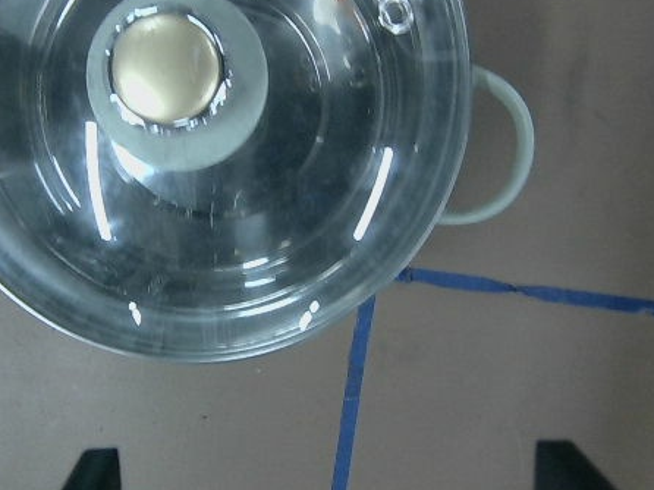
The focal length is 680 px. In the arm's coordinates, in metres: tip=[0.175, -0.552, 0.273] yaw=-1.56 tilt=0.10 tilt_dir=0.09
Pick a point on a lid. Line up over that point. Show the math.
Lid: at (189, 72)
Spot straight below the gripper: (303, 339)
Offset right in the picture ≈ -0.040 m
Offset up in the picture ≈ 0.106 m
Picture right, in the arm's axes = (cos(yaw), sin(yaw)) = (cos(-1.56), sin(-1.56)) = (0.011, -1.000)
Picture up, in the arm's axes = (-sin(yaw), cos(yaw)) = (1.000, 0.011)
Move = offset right × picture right + offset up × picture up = -0.040 × (0.011, -1.000) + 0.106 × (1.000, 0.011) = (0.106, 0.041) m
Target = tip + move = (0.175, -0.552) + (0.106, 0.041) = (0.281, -0.511) m
Length of the move = √(0.106² + 0.041²) = 0.114 m
Lined up to begin with (within 0.02 m)? 0.114 ≥ 0.02, so no
